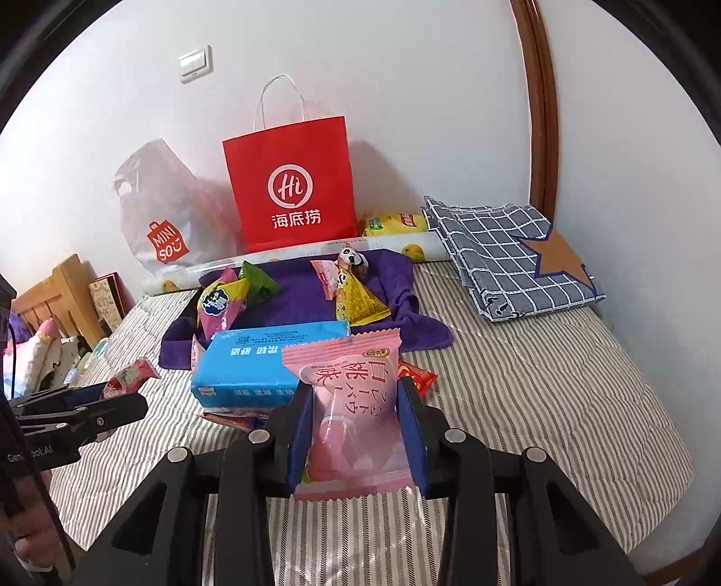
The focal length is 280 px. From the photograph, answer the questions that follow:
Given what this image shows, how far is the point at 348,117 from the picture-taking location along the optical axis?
482 millimetres

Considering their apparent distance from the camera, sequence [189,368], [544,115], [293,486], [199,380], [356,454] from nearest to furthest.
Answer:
[293,486] < [356,454] < [199,380] < [189,368] < [544,115]

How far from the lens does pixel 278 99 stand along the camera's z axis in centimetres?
44.7

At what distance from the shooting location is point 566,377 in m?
0.249

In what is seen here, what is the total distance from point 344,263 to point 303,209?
16.3 centimetres

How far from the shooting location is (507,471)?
0.207ft

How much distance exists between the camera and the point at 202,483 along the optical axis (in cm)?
6.2

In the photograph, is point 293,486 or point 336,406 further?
point 336,406

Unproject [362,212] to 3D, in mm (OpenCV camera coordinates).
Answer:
(14, -230, 607)

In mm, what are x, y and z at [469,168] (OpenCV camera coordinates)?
(263, -337, 544)

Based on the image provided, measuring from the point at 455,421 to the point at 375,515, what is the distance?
11.2 centimetres

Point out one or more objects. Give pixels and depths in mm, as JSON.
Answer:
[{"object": "pink peach snack packet", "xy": [353, 405], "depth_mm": 100}, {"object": "checked grey cloth", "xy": [509, 252], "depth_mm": 424}]

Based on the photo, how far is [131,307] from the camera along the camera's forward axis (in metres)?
0.733

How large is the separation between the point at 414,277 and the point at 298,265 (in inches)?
7.81

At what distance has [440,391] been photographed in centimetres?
26.4

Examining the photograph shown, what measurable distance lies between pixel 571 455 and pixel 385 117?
0.645 metres

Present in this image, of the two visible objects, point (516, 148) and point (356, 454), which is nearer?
point (356, 454)

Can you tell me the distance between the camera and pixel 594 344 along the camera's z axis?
0.913ft
